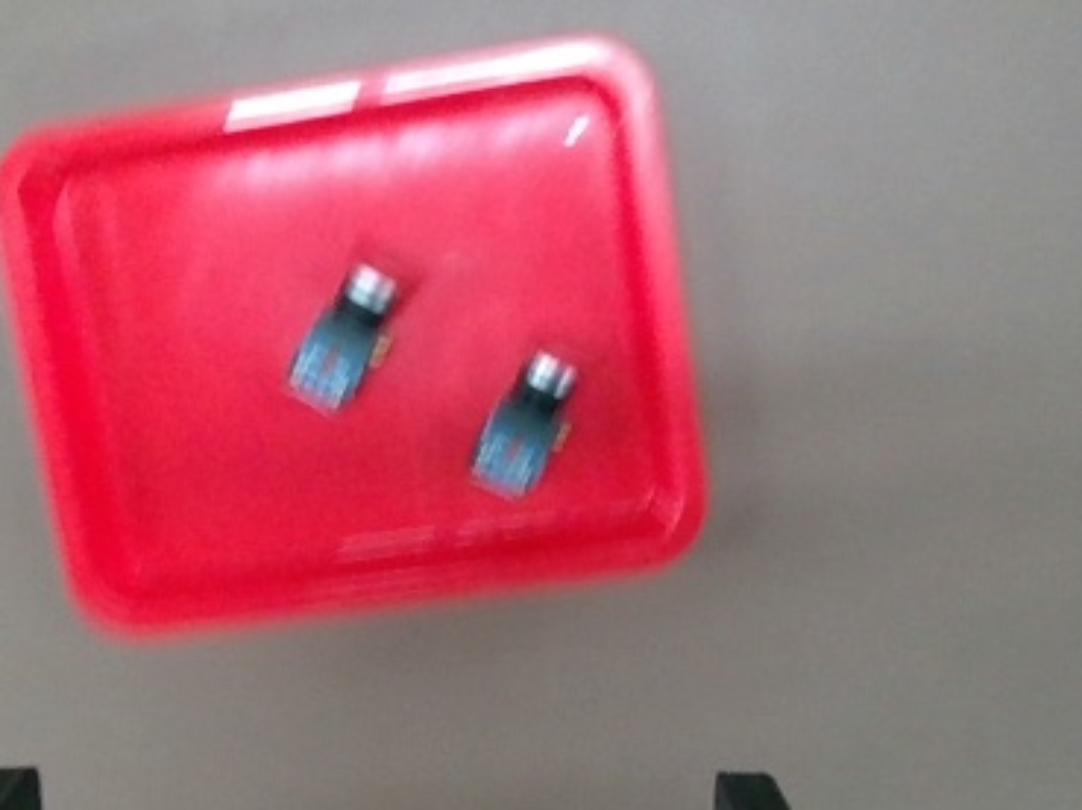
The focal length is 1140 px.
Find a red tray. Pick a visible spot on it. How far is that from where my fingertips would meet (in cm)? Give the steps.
Where the fingertips would meet: pixel (383, 794), depth ~ 16.4 cm
Red tray: pixel (168, 485), depth ~ 60.9 cm
Ahead = object depth - fingertip depth = 60.9 - 16.4 = 44.5 cm
Right of the fingertips ~ -14.3 cm
Down from the fingertips ~ 0.2 cm
Distance = sqrt(ahead**2 + right**2 + down**2) = sqrt(44.5**2 + (-14.3)**2 + 0.2**2) = 46.7 cm
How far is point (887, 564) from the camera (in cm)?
59.6
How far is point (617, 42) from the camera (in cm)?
56.6
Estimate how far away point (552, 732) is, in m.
0.62
